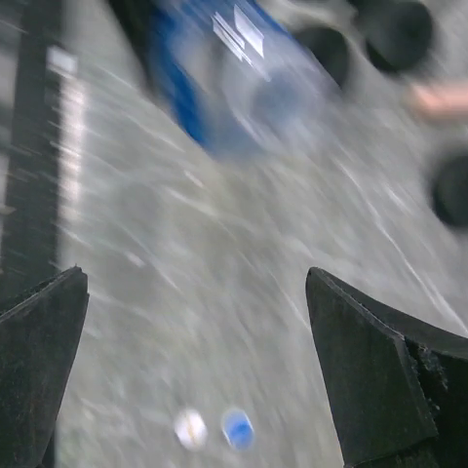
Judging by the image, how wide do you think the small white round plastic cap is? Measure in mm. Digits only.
29
